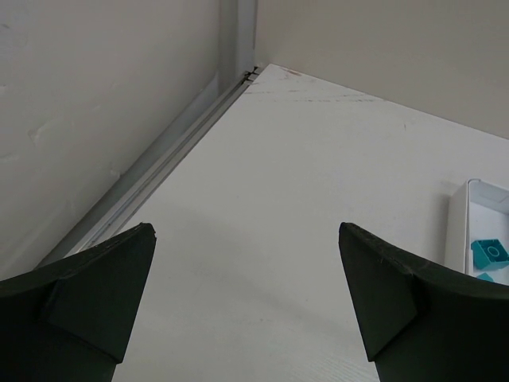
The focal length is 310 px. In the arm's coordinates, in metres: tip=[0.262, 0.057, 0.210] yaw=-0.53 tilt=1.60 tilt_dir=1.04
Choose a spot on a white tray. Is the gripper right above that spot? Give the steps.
White tray: pixel (455, 227)
Where the gripper would land: (233, 346)
Error right in the picture ≈ 0.273 m
Error up in the picture ≈ 0.137 m
Picture right, in the arm's axes = (cos(yaw), sin(yaw)) = (cos(-0.53), sin(-0.53)) = (0.863, -0.506)
Picture up, in the arm's axes = (-sin(yaw), cos(yaw)) = (0.506, 0.863)
Move = error right × picture right + error up × picture up = 0.273 × (0.863, -0.506) + 0.137 × (0.506, 0.863) = (0.305, -0.020) m
New position = tip + move = (0.262, 0.057) + (0.305, -0.020) = (0.567, 0.037) m
Distance to move = √(0.305² + (-0.020)²) = 0.306 m
Lined up (within 0.02 m)? 0.306 ≥ 0.02, so no
